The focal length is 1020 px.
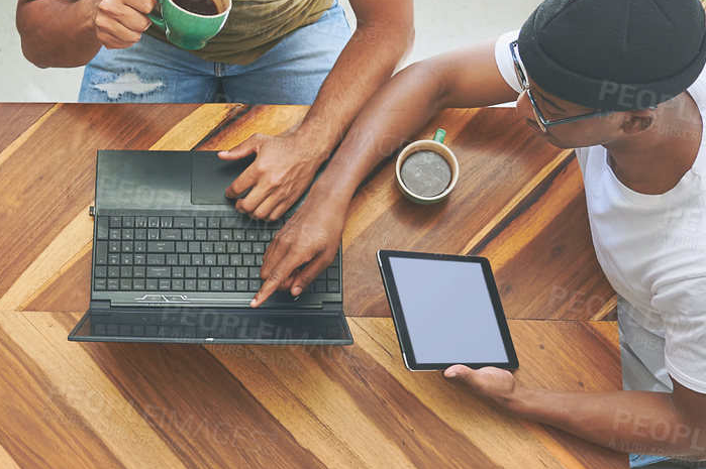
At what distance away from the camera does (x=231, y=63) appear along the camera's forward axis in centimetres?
204

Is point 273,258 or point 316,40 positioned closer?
point 273,258

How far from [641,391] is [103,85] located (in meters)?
1.13

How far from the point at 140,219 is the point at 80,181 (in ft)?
0.47

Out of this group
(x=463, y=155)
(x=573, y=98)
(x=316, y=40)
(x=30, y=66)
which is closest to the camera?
(x=573, y=98)

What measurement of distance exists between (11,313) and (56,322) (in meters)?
0.07

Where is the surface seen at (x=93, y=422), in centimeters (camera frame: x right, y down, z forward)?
(-38, 28, 148)

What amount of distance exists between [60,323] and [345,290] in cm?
45

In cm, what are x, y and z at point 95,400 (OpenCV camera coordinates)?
(-39, 25, 149)

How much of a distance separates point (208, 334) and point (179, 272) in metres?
0.11

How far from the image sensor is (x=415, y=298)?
159cm

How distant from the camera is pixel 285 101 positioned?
204cm

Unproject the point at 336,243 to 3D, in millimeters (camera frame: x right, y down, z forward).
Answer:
(-28, 14, 1573)

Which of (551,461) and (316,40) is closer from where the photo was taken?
(551,461)

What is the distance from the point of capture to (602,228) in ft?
5.39

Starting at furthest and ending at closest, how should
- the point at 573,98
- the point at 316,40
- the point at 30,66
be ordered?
the point at 30,66 > the point at 316,40 > the point at 573,98

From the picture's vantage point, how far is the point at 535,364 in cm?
161

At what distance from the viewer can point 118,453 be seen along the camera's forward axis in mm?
1465

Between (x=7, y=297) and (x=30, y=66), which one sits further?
(x=30, y=66)

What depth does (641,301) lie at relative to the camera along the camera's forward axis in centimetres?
164

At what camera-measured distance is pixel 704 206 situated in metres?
1.56

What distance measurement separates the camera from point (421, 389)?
1576 millimetres

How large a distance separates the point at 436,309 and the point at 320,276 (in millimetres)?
185
